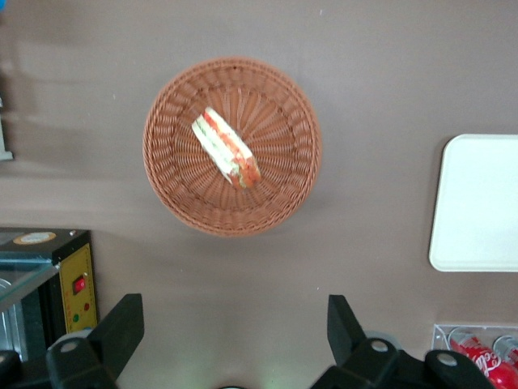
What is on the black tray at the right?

The tray at the right is white, not black, and nothing is on it.

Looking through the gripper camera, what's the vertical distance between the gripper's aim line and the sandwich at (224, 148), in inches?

Up by 2.9 inches

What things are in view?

There is a wicker basket, a sandwich, a white tray, red cans in a clear holder, a black and yellow machine, and black gripper parts.

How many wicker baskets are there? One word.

One

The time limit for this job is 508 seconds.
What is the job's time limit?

The time limit is 508 seconds.

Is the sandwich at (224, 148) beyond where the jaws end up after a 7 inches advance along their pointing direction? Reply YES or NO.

YES

